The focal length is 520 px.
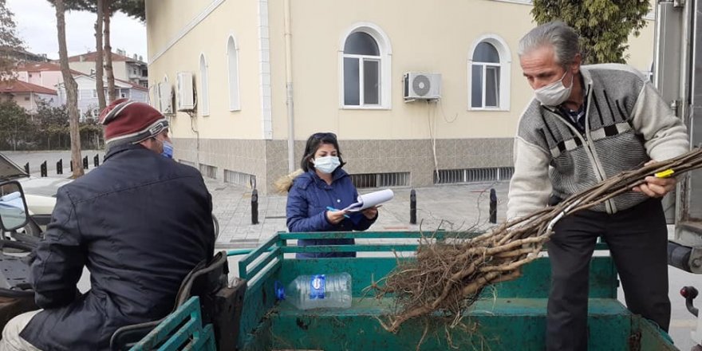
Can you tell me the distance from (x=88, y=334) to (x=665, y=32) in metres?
3.13

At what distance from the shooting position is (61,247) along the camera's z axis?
6.75 ft

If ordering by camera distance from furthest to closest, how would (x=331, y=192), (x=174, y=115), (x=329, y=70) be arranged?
(x=174, y=115)
(x=329, y=70)
(x=331, y=192)

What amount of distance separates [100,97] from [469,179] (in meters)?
18.0

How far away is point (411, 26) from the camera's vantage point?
1316cm

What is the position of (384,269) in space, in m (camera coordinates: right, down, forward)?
(0.21, 0.60, 3.33)

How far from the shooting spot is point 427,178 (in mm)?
13742

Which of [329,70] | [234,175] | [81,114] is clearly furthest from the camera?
[81,114]

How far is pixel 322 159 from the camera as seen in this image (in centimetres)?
376

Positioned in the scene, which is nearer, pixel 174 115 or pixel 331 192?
pixel 331 192

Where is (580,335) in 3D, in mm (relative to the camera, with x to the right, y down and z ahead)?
(1141, 796, 2596)

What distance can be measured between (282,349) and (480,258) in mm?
1257

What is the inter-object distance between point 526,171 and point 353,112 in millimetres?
10328

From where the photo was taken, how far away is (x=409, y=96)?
1294 centimetres

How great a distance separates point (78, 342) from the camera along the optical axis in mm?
2068

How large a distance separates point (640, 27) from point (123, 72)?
3161 inches

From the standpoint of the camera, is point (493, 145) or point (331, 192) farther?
point (493, 145)

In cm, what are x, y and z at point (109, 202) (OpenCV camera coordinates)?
(-96, 11, 207)

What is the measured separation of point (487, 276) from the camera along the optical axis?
7.65 feet

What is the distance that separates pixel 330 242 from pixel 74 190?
1924 millimetres

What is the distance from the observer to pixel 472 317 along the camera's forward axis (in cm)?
280

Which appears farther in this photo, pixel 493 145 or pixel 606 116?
pixel 493 145

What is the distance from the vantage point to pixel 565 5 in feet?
26.5
